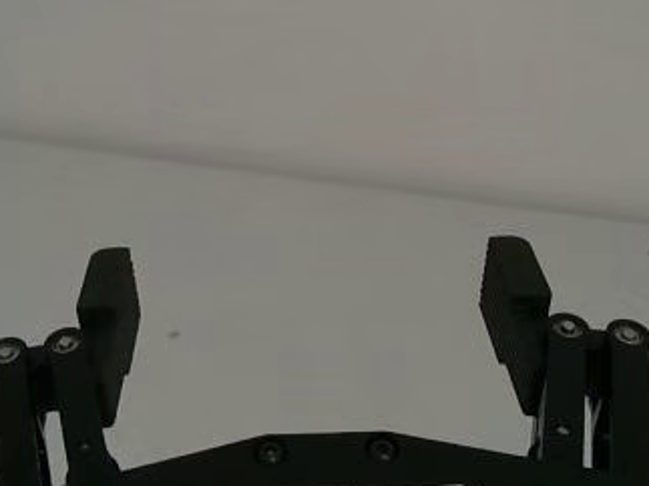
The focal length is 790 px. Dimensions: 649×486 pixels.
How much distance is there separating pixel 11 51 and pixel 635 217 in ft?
1.340

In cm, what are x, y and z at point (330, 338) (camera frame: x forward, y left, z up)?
(38.7, -0.2, -4.6)

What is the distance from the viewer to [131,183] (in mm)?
480

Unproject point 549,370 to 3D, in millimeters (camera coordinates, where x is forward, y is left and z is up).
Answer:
(148, -41, -23)

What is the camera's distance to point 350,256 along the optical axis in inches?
17.27

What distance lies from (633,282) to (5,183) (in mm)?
368

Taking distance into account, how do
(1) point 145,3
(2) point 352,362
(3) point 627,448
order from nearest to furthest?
(3) point 627,448, (2) point 352,362, (1) point 145,3

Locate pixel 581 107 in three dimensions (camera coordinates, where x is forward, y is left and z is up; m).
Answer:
(0.463, -0.149, 0.079)

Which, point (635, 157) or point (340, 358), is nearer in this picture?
point (340, 358)

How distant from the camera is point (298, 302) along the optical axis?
40.6 centimetres

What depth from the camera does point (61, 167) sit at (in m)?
0.489

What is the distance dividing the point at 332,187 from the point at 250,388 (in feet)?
0.569

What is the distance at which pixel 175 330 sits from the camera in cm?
38.3

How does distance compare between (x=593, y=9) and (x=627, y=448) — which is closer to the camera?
(x=627, y=448)

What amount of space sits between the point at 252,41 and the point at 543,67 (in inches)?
6.67

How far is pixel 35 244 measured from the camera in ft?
1.400

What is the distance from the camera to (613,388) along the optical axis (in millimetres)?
145

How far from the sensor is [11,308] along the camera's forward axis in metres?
0.385

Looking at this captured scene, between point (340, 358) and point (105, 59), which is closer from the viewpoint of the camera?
point (340, 358)

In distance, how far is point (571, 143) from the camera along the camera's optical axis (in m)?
0.477

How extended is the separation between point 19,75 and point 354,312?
0.910 feet

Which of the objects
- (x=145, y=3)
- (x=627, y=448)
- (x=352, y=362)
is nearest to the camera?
(x=627, y=448)

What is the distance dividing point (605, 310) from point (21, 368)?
1.119 feet
